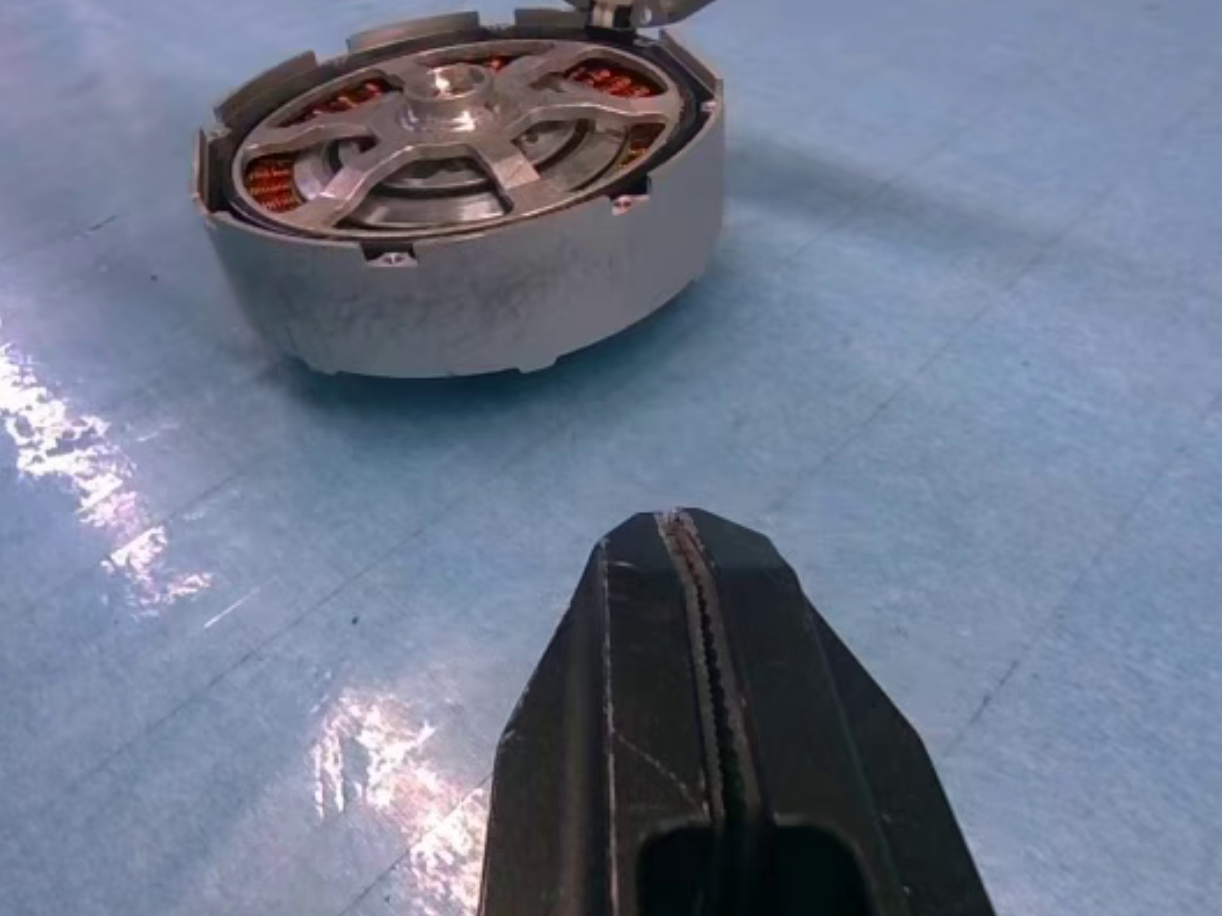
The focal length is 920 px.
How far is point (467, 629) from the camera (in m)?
0.128
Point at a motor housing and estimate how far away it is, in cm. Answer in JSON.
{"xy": [483, 300], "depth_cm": 13.6}
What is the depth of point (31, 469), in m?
0.162
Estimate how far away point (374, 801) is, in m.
0.112
